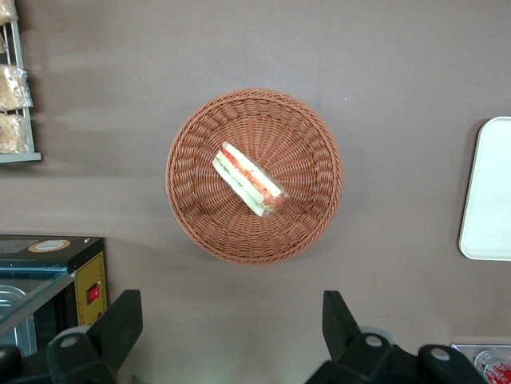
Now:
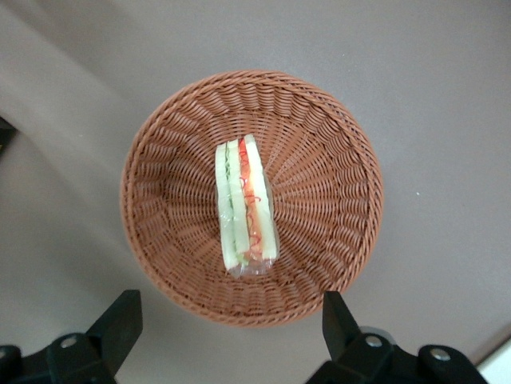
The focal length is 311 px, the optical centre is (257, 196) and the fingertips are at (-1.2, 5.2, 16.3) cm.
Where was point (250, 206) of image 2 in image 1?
[250, 177]
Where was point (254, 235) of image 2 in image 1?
[262, 189]
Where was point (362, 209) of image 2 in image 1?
[327, 155]
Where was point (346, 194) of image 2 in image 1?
[314, 149]
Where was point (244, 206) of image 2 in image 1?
[247, 179]
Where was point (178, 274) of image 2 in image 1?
[245, 249]
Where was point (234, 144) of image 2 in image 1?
[219, 154]
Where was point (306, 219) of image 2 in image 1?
[296, 176]
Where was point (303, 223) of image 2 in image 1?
[294, 181]
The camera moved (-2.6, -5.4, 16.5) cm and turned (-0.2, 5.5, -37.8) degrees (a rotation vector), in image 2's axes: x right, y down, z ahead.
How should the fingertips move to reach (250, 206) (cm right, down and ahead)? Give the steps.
Same point in image 1: (250, 177)
Lens distortion: small
Corrected for the turn = (250, 177) rotated by (0.2, -5.5, 37.8) degrees = (236, 166)
Parallax in y = 166 - 206 = -40 px
Pixels from centre = 166 - 196 = -30 px
Depth = (focal length * move down - pixels from centre * move ahead) / parallax = (311 * (-5.4) - (-30) * 16.5) / (-40) = (-1679.4 - (-495)) / (-40) = -1184.4 / (-40) = 29.6 cm
Right of the camera = (x - centre x) * depth / focal length = (250 - 257) * 29.6 / 311 = -0.7 cm
Down from the camera = (y - centre y) * depth / focal length = (206 - 196) * 29.6 / 311 = 1.0 cm
From the fingertips = (right, down, depth) - fingertips = (-0.7, 1.0, 29.6) - (-1.2, 5.2, 16.3) = (0.5, -4.2, 13.3) cm
Would closing now pinch that exact spot? no
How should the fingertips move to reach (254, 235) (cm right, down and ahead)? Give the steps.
Same point in image 1: (262, 189)
Lens distortion: small
Corrected for the turn = (262, 189) rotated by (0.2, -5.5, 37.8) degrees = (238, 183)
Parallax in y = 183 - 235 = -52 px
Pixels from centre = 183 - 196 = -13 px
Depth = (focal length * move down - pixels from centre * move ahead) / parallax = (311 * (-5.4) - (-13) * 16.5) / (-52) = (-1679.4 - (-214.5)) / (-52) = -1464.9 / (-52) = 28.2 cm
Right of the camera = (x - centre x) * depth / focal length = (254 - 257) * 28.2 / 311 = -0.3 cm
Down from the camera = (y - centre y) * depth / focal length = (235 - 196) * 28.2 / 311 = 3.5 cm
From the fingertips = (right, down, depth) - fingertips = (-0.3, 3.5, 28.2) - (-1.2, 5.2, 16.3) = (0.9, -1.7, 11.9) cm
Would closing now pinch that exact spot? no
